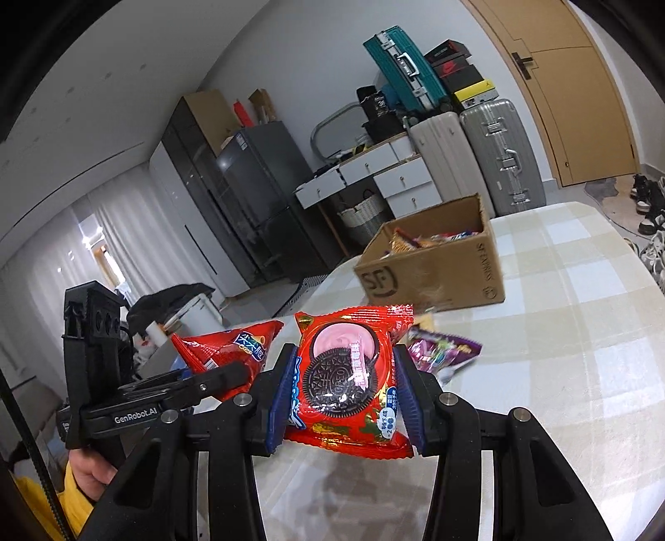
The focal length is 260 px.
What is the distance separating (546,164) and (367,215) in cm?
177.9

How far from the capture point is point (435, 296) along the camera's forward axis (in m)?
0.351

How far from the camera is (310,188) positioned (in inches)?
83.65

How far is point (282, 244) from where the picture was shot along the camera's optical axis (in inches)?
106.02

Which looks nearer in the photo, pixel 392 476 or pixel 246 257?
pixel 392 476

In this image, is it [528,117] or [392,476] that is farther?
[528,117]

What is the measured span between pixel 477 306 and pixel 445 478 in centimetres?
33.1

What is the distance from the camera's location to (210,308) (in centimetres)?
113.0

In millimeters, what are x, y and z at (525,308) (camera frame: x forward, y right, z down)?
(272, 236, 26)

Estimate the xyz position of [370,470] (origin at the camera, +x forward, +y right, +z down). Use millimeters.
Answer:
(207, 27, 181)

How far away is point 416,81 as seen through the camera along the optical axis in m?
1.307

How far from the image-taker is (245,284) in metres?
3.585

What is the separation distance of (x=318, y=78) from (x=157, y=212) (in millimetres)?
3126

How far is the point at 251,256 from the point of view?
123.13 inches

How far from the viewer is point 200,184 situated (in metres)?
2.757

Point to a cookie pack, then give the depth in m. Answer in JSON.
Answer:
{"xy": [353, 375], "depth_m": 0.100}

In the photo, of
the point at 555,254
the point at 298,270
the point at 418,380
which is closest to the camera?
the point at 418,380

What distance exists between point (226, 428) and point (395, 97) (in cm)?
210.6
